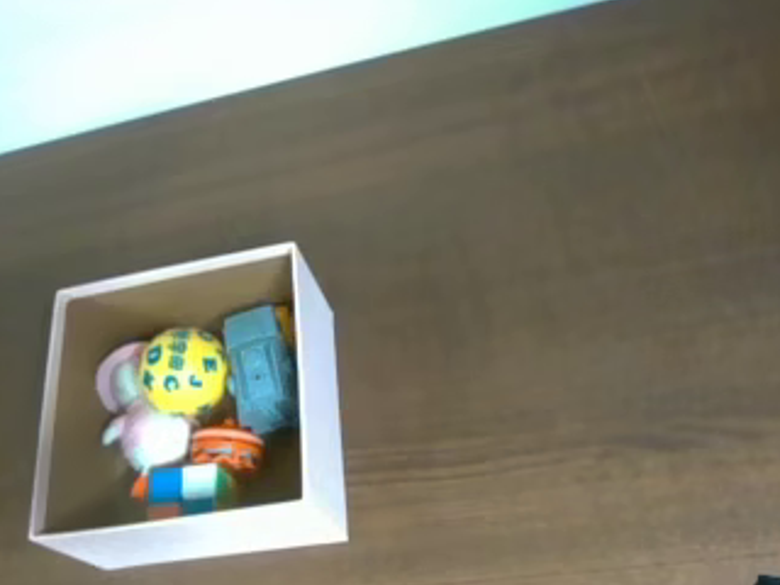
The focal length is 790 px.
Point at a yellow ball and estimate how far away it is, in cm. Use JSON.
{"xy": [186, 357], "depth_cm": 55.1}
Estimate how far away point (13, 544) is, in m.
0.62
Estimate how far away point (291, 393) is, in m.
0.55
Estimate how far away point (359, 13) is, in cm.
71.5
